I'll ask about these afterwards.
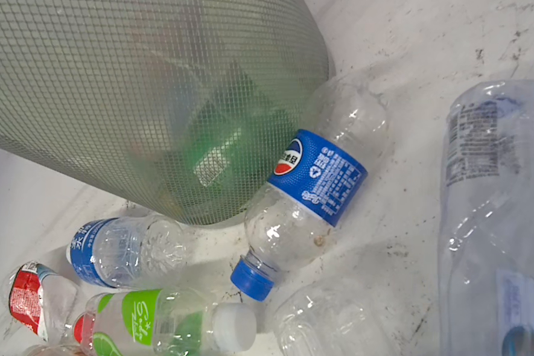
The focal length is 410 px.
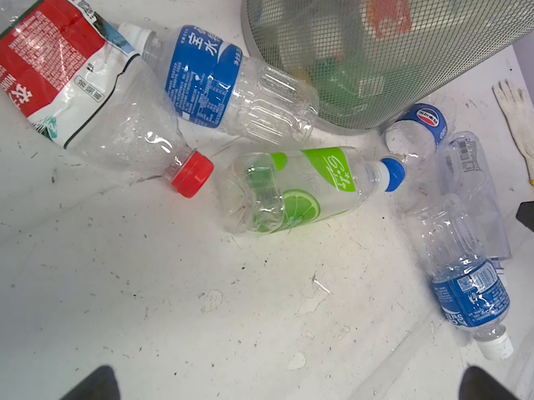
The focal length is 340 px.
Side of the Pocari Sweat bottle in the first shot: right.
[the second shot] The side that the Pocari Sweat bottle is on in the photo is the right.
